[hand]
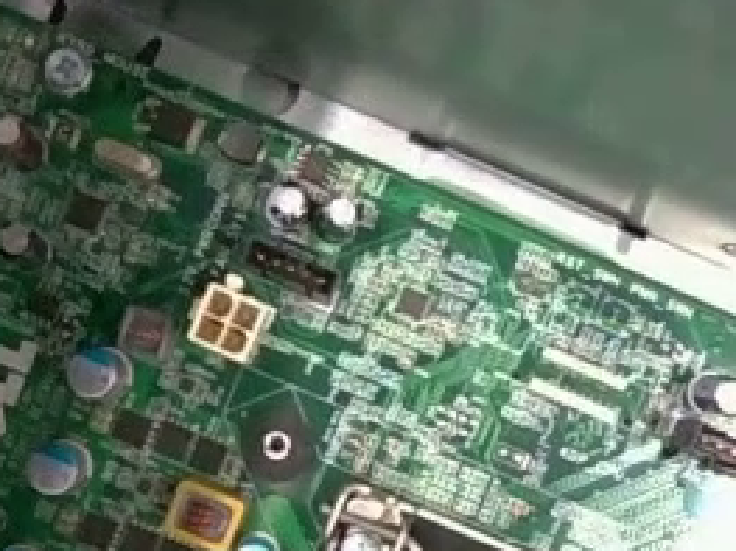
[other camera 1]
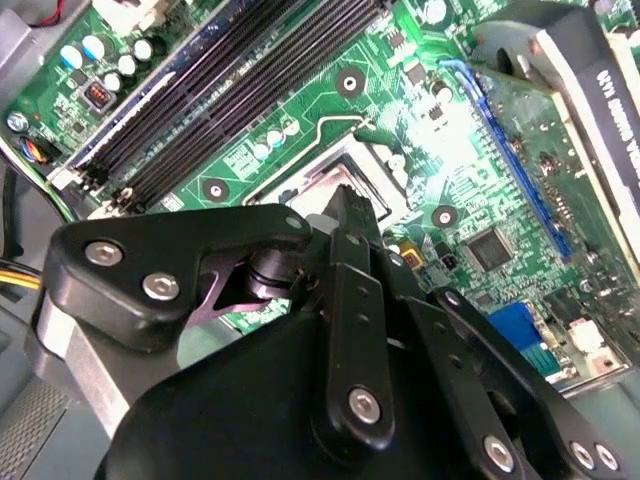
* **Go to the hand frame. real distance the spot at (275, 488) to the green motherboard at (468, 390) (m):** 0.036
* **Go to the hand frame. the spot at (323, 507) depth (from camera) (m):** 0.179
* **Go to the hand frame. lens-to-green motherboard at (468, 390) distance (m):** 0.185
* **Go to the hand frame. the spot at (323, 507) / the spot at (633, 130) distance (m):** 0.077
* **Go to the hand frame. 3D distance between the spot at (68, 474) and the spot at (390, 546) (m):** 0.053
